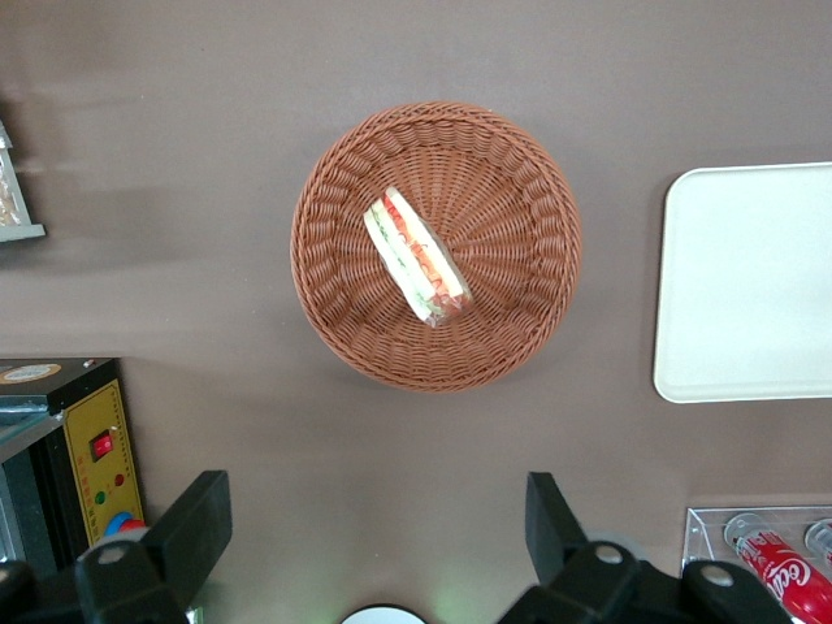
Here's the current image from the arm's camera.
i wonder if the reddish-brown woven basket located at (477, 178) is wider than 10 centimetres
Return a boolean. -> true
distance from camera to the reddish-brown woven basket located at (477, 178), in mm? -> 535 millimetres
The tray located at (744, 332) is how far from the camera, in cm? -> 57.7 centimetres
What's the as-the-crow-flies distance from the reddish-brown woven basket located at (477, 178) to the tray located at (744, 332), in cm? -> 35.5 centimetres
